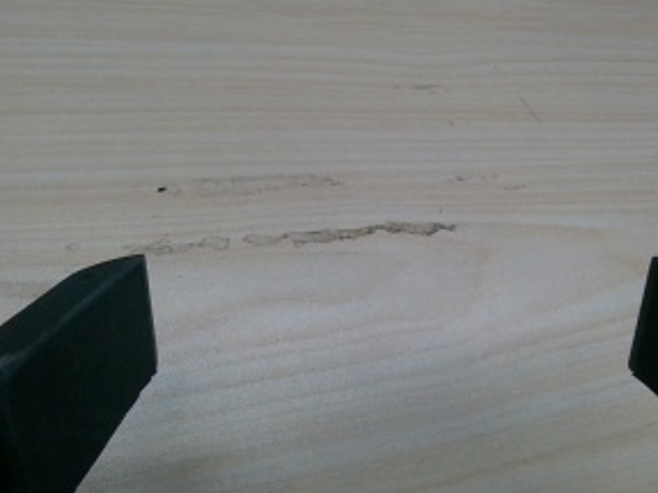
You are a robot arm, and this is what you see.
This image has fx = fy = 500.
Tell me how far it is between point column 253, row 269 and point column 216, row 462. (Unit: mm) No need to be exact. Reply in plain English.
A straight line from point column 253, row 269 to point column 216, row 462 would be 53 mm long.
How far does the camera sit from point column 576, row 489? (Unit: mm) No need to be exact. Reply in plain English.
The estimated depth of point column 576, row 489 from the camera is 112 mm.
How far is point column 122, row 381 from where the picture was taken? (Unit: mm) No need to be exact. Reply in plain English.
Point column 122, row 381 is at a depth of 79 mm.
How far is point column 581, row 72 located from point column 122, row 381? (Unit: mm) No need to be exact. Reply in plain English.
Point column 581, row 72 and point column 122, row 381 are 256 mm apart.
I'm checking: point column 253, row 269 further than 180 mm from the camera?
No.
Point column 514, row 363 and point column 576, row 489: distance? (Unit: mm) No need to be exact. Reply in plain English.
The 3D distance between point column 514, row 363 and point column 576, row 489 comes to 32 mm.
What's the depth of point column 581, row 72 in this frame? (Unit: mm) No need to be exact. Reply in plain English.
In camera coordinates, point column 581, row 72 has a depth of 245 mm.
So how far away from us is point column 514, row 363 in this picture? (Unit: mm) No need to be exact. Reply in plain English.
Point column 514, row 363 is at a depth of 132 mm.
